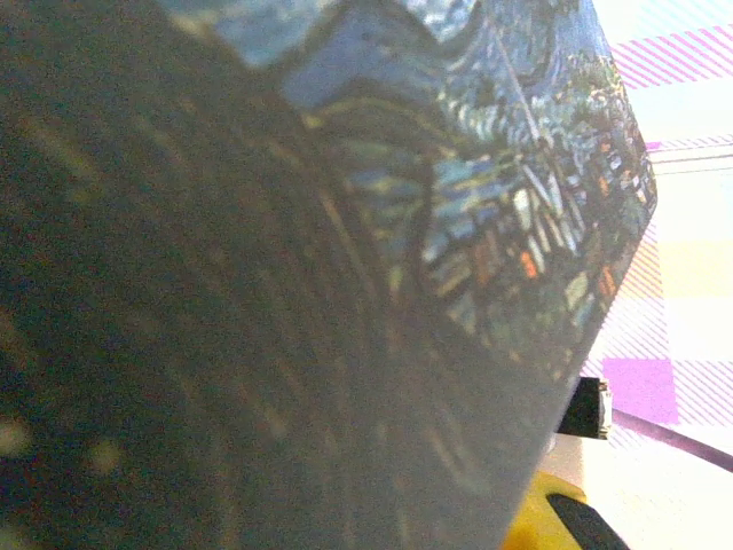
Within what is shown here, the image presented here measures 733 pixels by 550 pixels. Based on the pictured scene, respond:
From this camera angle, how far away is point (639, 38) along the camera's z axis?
0.482 meters

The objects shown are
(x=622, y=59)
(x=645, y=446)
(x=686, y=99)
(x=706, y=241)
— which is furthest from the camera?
(x=706, y=241)

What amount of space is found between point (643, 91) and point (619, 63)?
6.8 cm

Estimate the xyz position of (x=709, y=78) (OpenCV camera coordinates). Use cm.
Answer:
(41.8, -23.7, 53.3)

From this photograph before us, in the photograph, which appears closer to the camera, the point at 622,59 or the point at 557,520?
the point at 557,520

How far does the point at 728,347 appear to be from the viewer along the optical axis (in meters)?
0.610

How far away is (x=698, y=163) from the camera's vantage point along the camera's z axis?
663 mm

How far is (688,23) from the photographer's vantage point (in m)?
0.461

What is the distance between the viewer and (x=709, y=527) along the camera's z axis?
56.6 cm

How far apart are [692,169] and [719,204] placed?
65mm

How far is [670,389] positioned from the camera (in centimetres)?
61.8

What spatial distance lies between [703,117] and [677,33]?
0.184m

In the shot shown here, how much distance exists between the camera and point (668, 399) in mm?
616

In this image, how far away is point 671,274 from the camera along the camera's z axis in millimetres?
656

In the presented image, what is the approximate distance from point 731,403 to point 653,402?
0.294 feet

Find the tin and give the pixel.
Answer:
(344, 229)

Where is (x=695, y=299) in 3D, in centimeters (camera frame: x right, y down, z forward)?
(48.1, 3.3, 63.8)

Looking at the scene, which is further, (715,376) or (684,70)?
(715,376)
